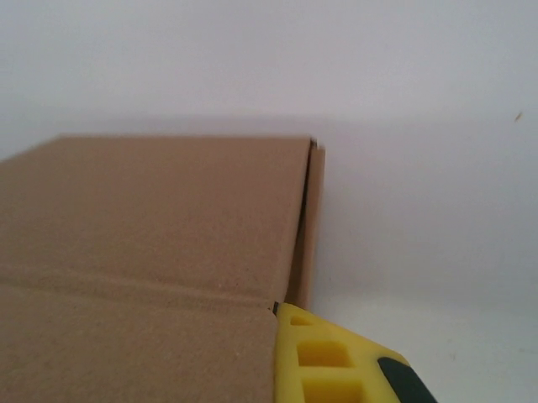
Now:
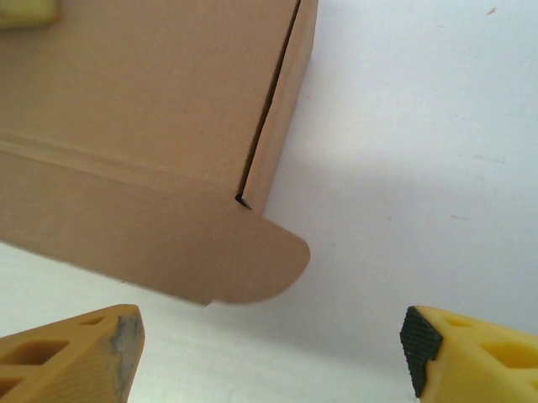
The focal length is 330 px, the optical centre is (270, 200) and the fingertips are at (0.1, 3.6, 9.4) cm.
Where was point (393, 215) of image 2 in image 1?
[457, 352]
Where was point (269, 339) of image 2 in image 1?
out of view
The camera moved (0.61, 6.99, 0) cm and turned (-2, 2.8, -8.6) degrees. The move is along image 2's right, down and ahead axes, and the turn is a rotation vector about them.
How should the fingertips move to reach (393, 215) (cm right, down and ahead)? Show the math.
Same point in image 1: (457, 352)
Lens distortion: small
With the camera's turn undone = (457, 352) rotated by (2, -2.8, 8.6) degrees = (411, 359)
Parallax in y = 359 - 215 = 144 px
Pixels from centre = 359 - 200 = 159 px
Depth = (focal length · move down - pixels from centre · move ahead) / parallax = (330 · 6.99 - 159 · 0) / 144 = (2306.7 - 0) / 144 = 2306.7 / 144 = 16.0 cm
Right of the camera = (x - centre x) · depth / focal length = (393 - 270) · 16.0 / 330 = 6.0 cm
Down from the camera = (y - centre y) · depth / focal length = (215 - 200) · 16.0 / 330 = 0.7 cm
Offset = (right, down, depth) - fingertips = (6.0, 0.7, 16.0) - (0.1, 3.6, 9.4) = (5.9, -2.9, 6.6) cm
If I closed now, would that point be between the fingertips? no
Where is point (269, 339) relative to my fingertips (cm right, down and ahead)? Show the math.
Same point in image 1: out of view, so can't triangulate
Depth by eye ≈ 14.8 cm
Right of the camera = (x - centre x) · depth / focal length = (269 - 270) · 14.8 / 330 = 0.0 cm
Down from the camera = (y - centre y) · depth / focal length = (339 - 200) · 14.8 / 330 = 6.2 cm
Offset = (right, down, depth) - fingertips = (0.0, 6.2, 14.8) - (0.1, 3.6, 9.4) = (-0.1, 2.6, 5.4) cm
If I closed now, would that point be between the fingertips? no
